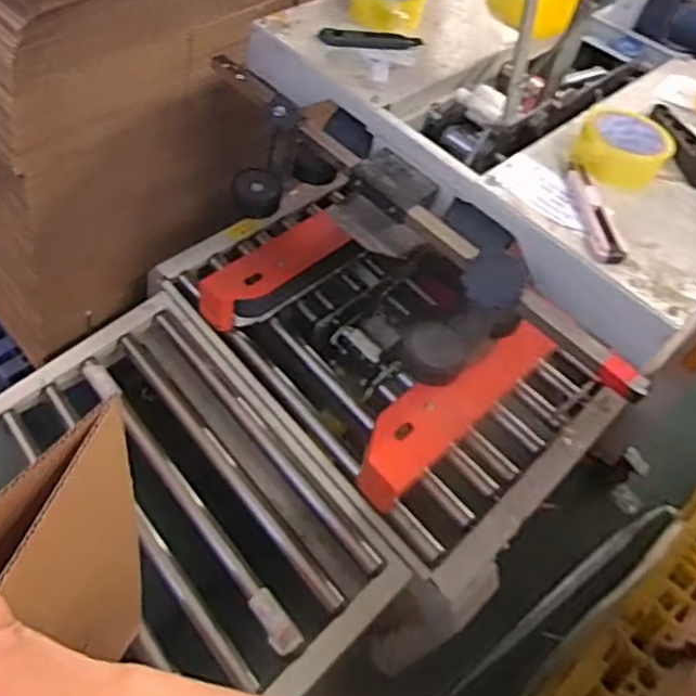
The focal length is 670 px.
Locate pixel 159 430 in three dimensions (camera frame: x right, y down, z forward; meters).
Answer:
(-0.415, 0.173, 1.470)

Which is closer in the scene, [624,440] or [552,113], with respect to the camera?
[552,113]

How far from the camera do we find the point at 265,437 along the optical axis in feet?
3.74

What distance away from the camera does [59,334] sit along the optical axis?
50.74 inches

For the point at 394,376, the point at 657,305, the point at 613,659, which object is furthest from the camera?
the point at 613,659

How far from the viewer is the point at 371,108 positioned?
864mm

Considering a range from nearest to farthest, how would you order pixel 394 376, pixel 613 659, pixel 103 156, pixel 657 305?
pixel 657 305, pixel 103 156, pixel 394 376, pixel 613 659

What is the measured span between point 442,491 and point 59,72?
32.55 inches

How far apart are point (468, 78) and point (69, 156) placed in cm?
62.5

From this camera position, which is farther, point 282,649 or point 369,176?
point 282,649

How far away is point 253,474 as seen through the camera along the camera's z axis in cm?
114.3

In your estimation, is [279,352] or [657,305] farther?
[279,352]

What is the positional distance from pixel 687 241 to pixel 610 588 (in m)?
0.98

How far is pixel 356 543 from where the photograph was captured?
1.04m

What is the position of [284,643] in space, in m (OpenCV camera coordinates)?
(-0.093, 0.360, 0.950)

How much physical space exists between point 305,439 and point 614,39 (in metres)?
0.82

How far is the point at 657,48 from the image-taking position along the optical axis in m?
1.10

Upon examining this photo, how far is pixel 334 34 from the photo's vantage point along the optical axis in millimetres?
912

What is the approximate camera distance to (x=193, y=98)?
3.639ft

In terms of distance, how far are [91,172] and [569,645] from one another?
1196 mm

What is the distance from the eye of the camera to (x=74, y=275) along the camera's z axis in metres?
1.21

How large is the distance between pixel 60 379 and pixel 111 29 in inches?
21.90

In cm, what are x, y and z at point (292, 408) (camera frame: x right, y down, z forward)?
(-9.8, 8.8, 111.2)
